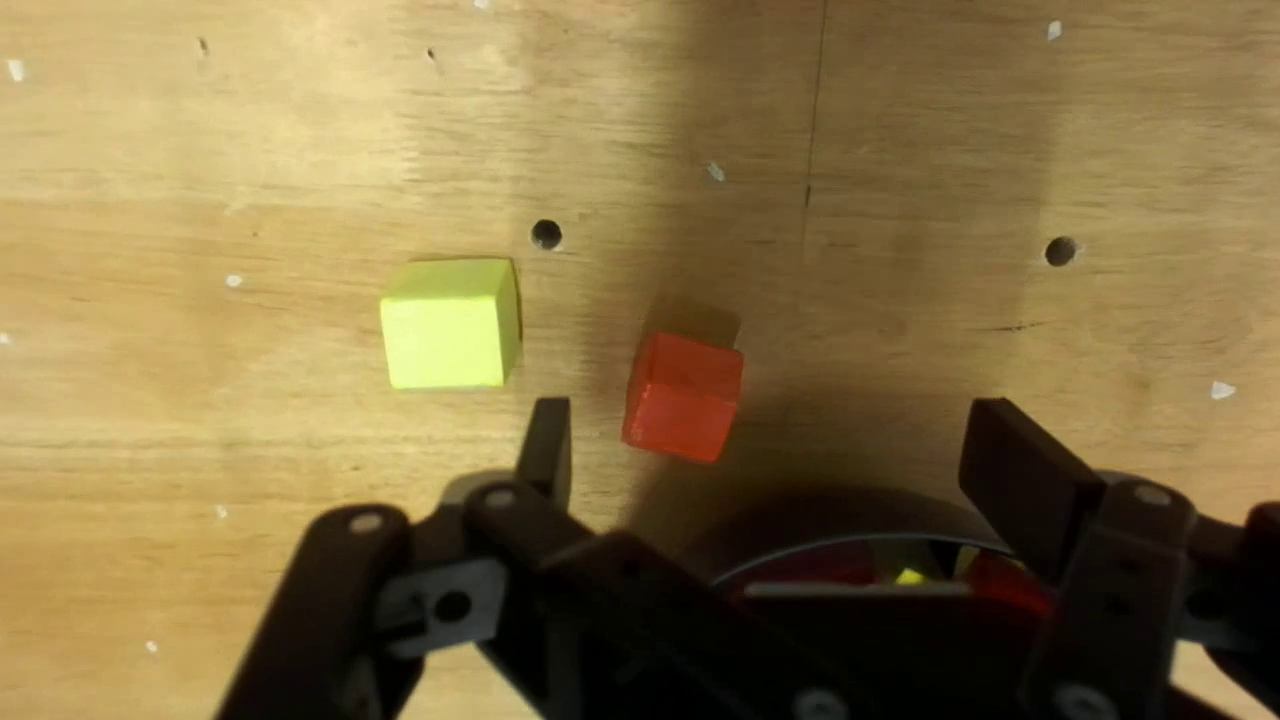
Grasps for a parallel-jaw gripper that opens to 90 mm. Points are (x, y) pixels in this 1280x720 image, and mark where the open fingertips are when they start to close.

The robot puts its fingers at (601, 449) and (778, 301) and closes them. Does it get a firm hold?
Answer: Yes

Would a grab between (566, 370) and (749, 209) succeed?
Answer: No

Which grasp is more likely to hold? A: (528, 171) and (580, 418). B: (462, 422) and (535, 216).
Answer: B

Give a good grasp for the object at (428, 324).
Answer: [[374, 318], [551, 308]]

